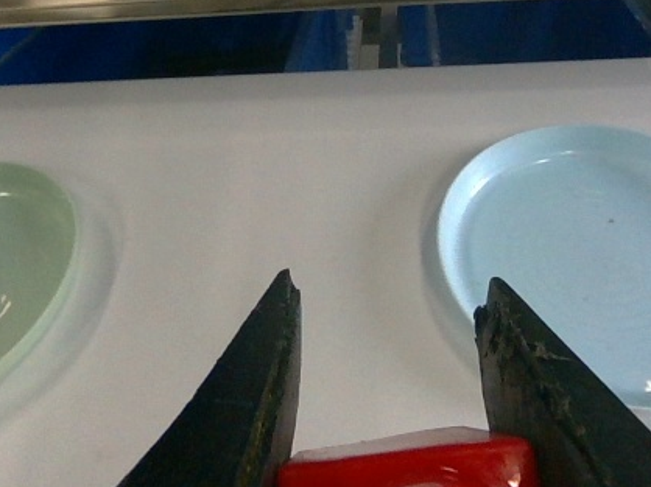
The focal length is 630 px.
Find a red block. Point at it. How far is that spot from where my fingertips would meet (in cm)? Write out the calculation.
Where the fingertips would meet: at (385, 292), depth: about 10.1 cm
Red block: at (405, 475), depth: about 7.0 cm
Forward = object depth - fingertip depth = 7.0 - 10.1 = -3.1 cm
Right of the fingertips: about 0.0 cm
Down from the fingertips: about 1.4 cm
Total distance = sqrt(forward^2 + right^2 + down^2) = sqrt((-3.1)^2 + 0.0^2 + 1.4^2) = 3.4 cm
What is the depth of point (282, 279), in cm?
9.7
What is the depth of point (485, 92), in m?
0.47
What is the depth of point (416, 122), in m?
0.46
